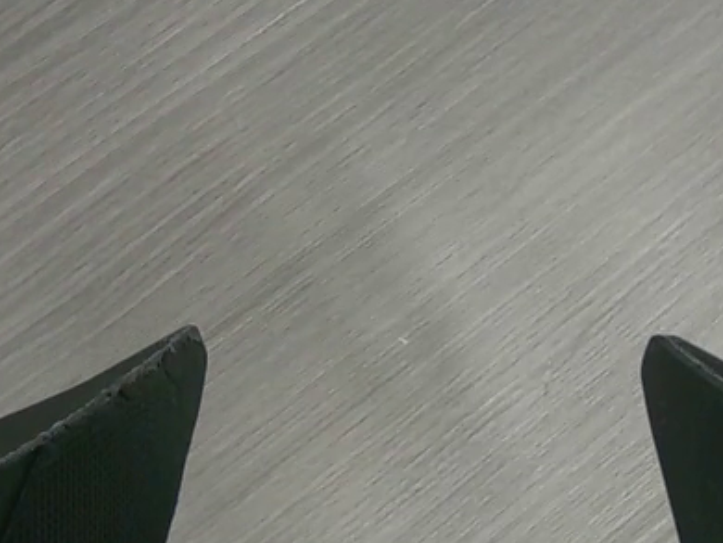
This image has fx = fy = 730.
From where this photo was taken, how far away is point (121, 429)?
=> Roughly 0.115 m from the viewpoint.
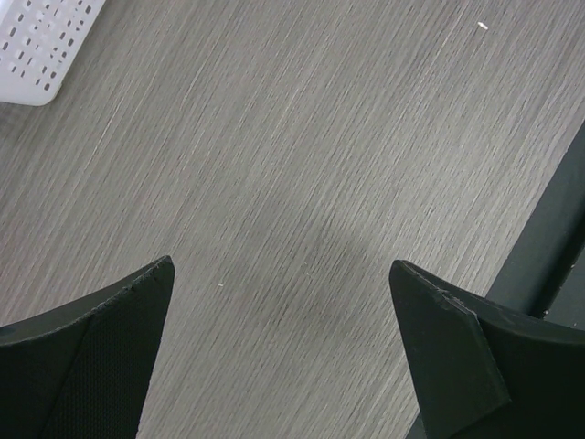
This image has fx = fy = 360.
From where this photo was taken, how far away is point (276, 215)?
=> Roughly 0.280 m from the viewpoint.
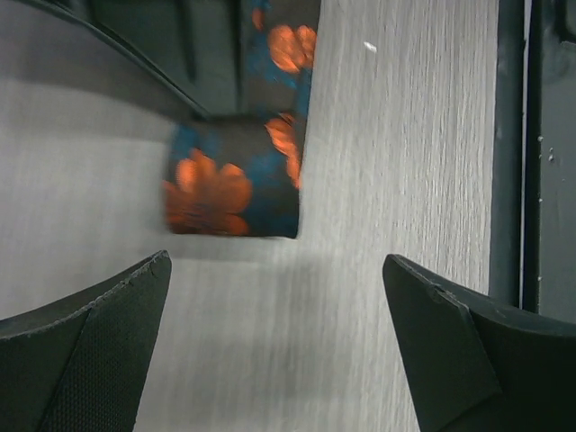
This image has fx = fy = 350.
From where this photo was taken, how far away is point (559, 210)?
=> Roughly 0.240 m from the viewpoint.
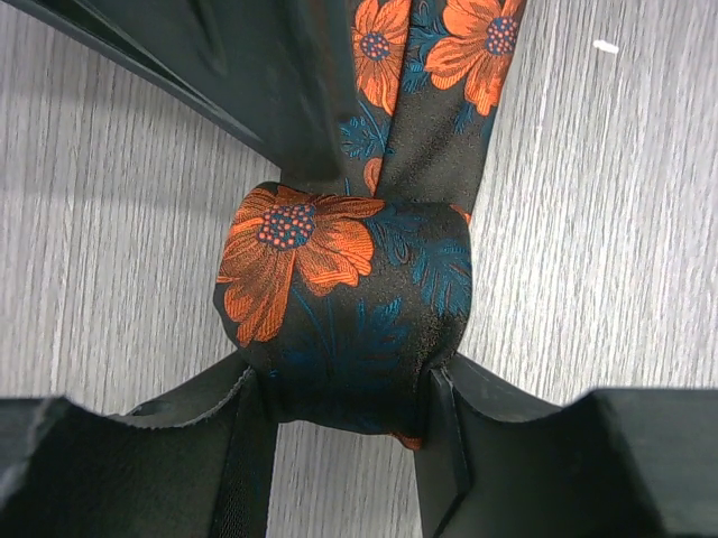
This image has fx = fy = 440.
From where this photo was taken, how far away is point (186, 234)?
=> Roughly 0.161 m from the viewpoint.
